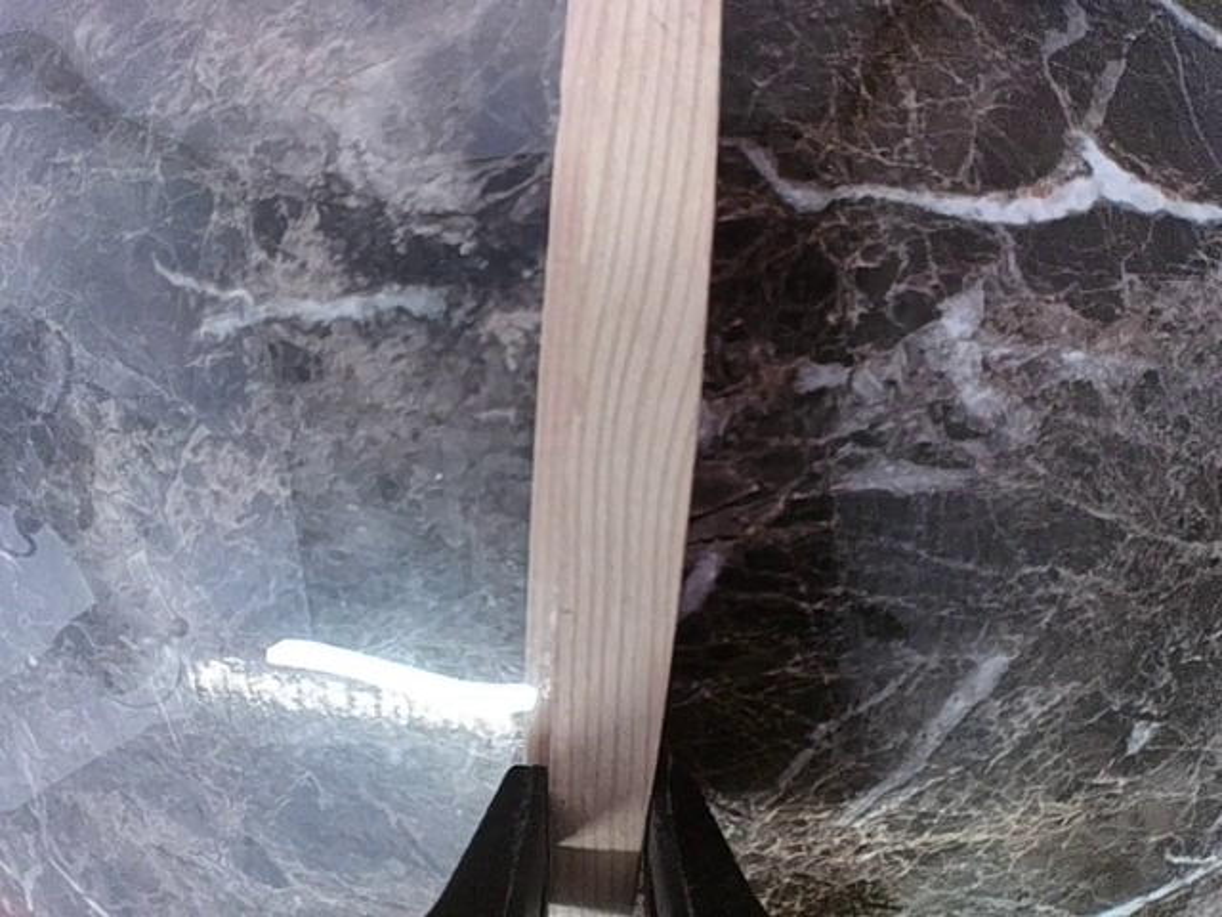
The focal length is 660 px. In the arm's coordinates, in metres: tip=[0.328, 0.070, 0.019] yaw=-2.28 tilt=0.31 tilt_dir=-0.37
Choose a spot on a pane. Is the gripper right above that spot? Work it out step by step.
Pane: at (273, 209)
Spot straight below the gripper: (601, 760)
Error right in the image ≈ -0.053 m
Error up in the image ≈ 0.093 m
Image right, in the arm's axes = (cos(yaw), sin(yaw)) = (cos(-2.28), sin(-2.28)) = (-0.651, -0.759)
Image up, in the arm's axes = (-sin(yaw), cos(yaw)) = (0.759, -0.651)
Move = error right × image right + error up × image up = -0.053 × (-0.651, -0.759) + 0.093 × (0.759, -0.651) = (0.105, -0.020) m
Goal = tip + move = (0.328, 0.070) + (0.105, -0.020) = (0.433, 0.050) m
Length of the move = √(0.105² + (-0.020)²) = 0.107 m
Lined up (within 0.02 m)? 0.107 ≥ 0.02, so no
